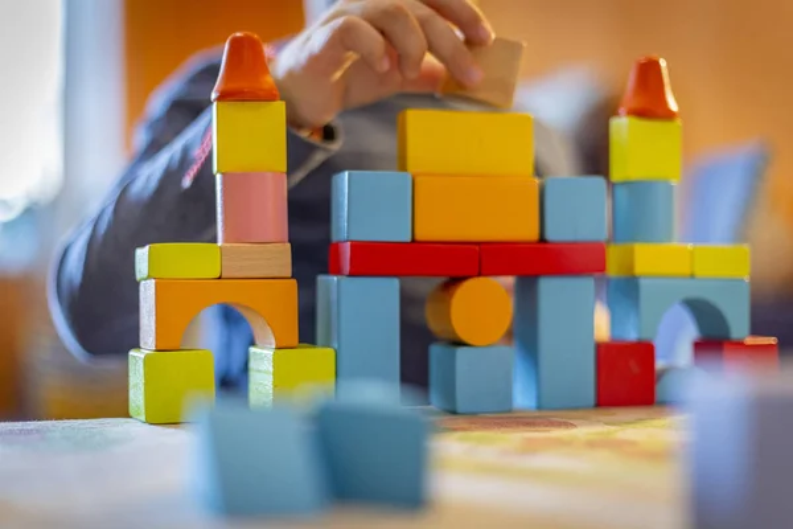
| the stacked block tower at <230, 261> width (real) | 2.4 inches |
| the teal block at <666, 292> length estimate | 2.4 inches |
| length of the wooden toy block at <204, 294> | 2.4 inches |
| depth to the yellow rectangular block at <465, 143> | 24.7 inches |
